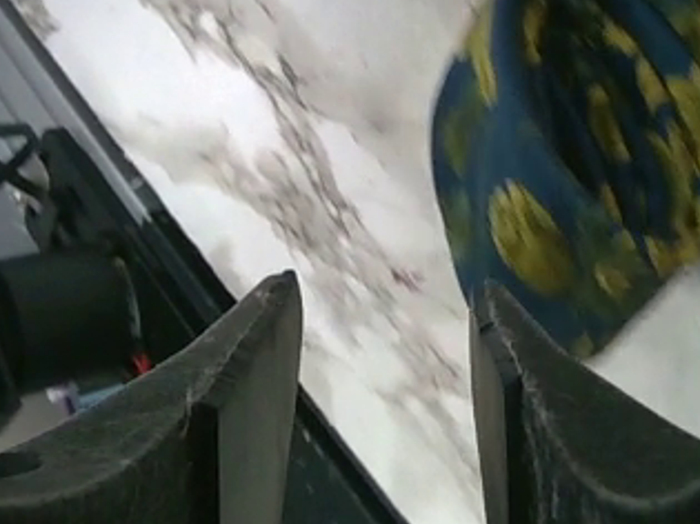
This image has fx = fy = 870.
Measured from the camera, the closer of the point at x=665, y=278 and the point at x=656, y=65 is the point at x=665, y=278.
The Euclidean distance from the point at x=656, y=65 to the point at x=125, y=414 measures 14.9 cm.
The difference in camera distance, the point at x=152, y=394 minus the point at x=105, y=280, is -30.5 cm.
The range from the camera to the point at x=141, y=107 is 39.7 cm.
